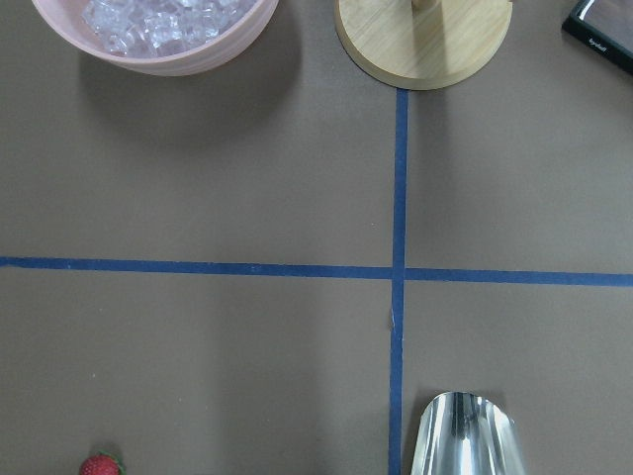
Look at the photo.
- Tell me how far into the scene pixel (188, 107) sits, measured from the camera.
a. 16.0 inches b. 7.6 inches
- a.
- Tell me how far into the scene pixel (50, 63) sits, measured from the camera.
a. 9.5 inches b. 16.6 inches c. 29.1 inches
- b.
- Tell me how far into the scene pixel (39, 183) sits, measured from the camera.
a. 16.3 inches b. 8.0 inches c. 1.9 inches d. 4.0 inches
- a.
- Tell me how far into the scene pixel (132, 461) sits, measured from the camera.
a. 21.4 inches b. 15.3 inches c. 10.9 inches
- b.
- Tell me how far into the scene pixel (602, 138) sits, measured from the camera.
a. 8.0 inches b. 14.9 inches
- b.
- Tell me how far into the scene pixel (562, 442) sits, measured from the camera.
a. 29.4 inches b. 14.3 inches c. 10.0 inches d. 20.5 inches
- b.
